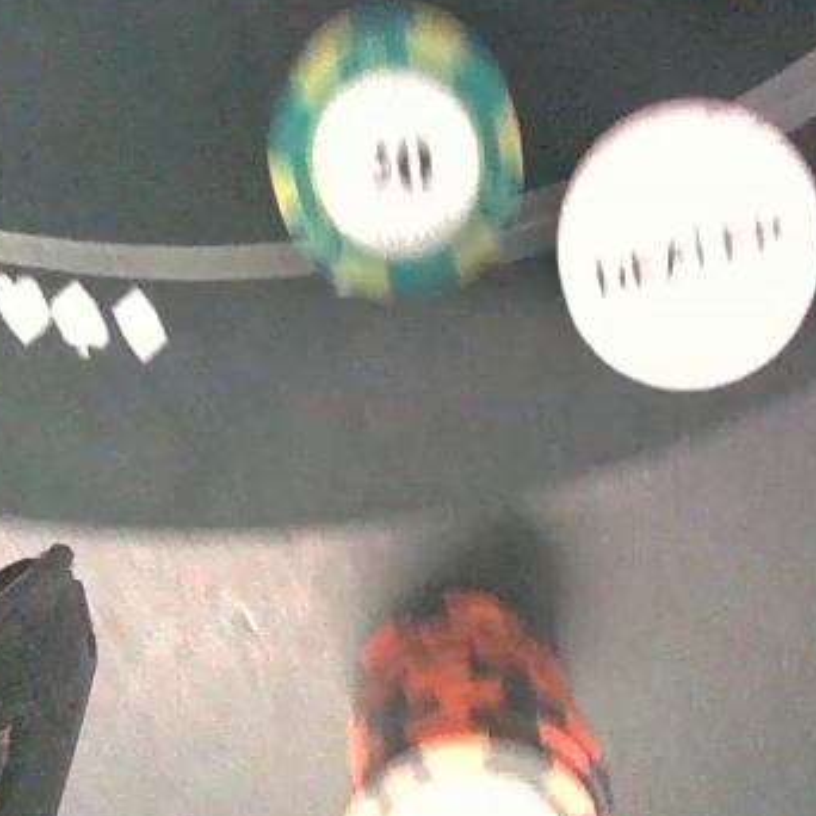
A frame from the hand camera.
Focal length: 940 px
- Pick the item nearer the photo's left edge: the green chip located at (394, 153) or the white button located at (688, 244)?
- The green chip
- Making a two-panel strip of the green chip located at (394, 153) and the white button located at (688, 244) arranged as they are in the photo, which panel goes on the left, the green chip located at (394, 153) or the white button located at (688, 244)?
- The green chip
